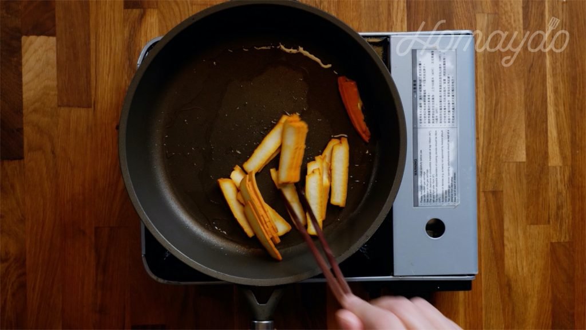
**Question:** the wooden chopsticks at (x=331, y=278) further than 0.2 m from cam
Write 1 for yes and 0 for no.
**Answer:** 1

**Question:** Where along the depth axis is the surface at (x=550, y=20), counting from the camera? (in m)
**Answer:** 0.649 m

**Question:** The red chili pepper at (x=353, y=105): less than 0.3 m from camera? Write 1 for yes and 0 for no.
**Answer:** 0

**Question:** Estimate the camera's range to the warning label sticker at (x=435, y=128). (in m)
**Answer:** 0.564 m

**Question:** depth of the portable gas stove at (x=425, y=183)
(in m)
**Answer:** 0.565 m

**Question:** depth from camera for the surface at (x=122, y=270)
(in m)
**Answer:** 0.629 m

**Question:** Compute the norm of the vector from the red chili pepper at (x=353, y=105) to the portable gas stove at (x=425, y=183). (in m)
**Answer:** 0.107 m

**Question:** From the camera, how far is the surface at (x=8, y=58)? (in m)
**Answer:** 0.635 m

